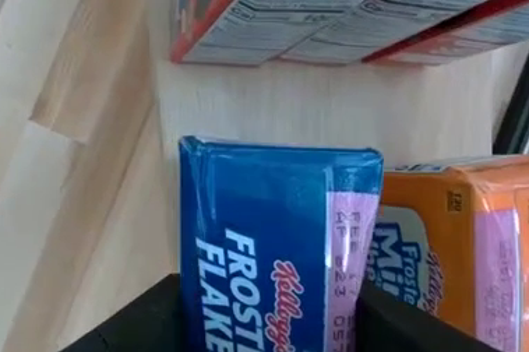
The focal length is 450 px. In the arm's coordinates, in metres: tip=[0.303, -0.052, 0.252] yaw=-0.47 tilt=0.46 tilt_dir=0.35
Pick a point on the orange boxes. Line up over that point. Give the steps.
Orange boxes: pixel (524, 263)
Spot straight below the gripper: (262, 294)
Error right in the image ≈ 0.066 m
Error up in the image ≈ 0.008 m
Image right, in the arm's axes = (cos(yaw), sin(yaw)) = (cos(-0.47), sin(-0.47)) = (0.892, -0.453)
Image up, in the arm's axes = (-sin(yaw), cos(yaw)) = (0.453, 0.892)
Move = error right × image right + error up × image up = 0.066 × (0.892, -0.453) + 0.008 × (0.453, 0.892) = (0.062, -0.023) m
New position = tip + move = (0.303, -0.052) + (0.062, -0.023) = (0.365, -0.075) m
Distance to move = √(0.062² + (-0.023)²) = 0.066 m
Already lined up (within 0.02 m)? 0.066 ≥ 0.02, so no
